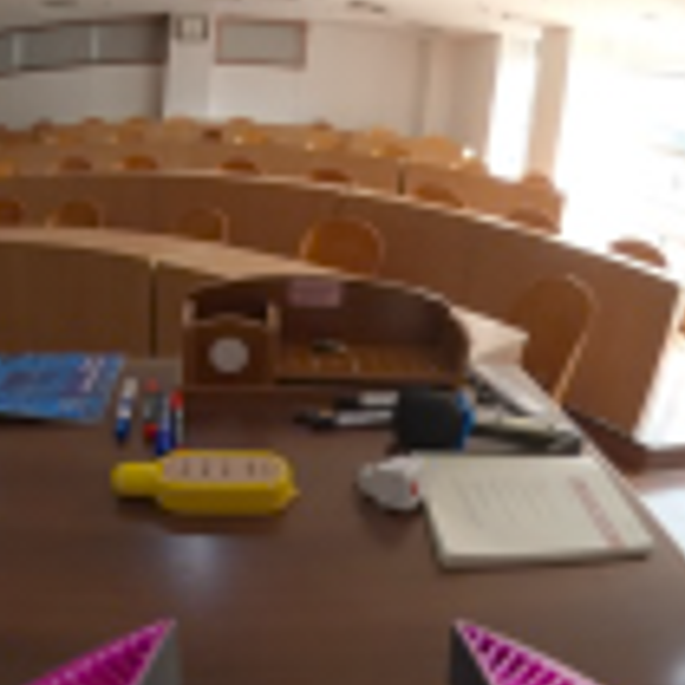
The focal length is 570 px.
The spot at pixel (101, 270) — depth? Reply in plain English. Somewhere near 6.9 feet.
Where along the depth axis is the spot at pixel (68, 133), counting from the camera? Reply in plain English. Close to 16.7 feet.
The spot at pixel (427, 205) and the spot at pixel (101, 616): which is further from the camera? Reply in plain English. The spot at pixel (427, 205), by depth.
Is the spot at pixel (81, 81) nearer than 9.8 feet to the camera or not? (yes/no) no
From where the camera sits, does the spot at pixel (681, 675) lie nearer than the spot at pixel (198, 251)? (yes/no) yes
